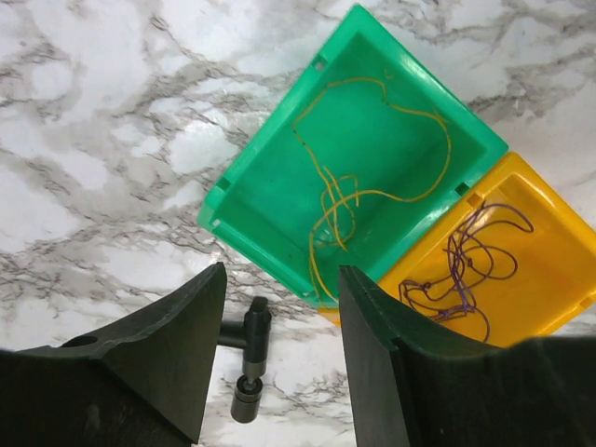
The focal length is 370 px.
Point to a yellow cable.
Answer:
(344, 198)

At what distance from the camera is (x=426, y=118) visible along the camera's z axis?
279 mm

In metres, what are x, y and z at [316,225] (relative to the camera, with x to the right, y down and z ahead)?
(0.013, -0.002, 0.312)

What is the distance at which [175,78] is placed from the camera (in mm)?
281

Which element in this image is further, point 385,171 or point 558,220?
point 385,171

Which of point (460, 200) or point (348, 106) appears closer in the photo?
point (460, 200)

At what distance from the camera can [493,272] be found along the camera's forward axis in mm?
306

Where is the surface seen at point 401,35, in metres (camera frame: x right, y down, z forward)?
(0.074, -0.140, 0.263)

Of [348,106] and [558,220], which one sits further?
[348,106]

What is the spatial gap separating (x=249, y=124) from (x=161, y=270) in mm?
157

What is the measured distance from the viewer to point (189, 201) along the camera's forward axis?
0.313m

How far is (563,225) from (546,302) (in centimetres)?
6.5

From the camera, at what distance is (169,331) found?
87mm

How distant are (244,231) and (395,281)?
11.5cm

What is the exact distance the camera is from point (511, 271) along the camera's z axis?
0.977 feet

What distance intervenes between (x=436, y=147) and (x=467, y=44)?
0.249 ft

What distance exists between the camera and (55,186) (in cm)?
31.4

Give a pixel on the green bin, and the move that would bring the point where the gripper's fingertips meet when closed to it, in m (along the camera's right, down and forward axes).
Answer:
(362, 186), offset (0.057, -0.052, 0.149)

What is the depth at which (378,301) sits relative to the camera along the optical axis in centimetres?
10.2
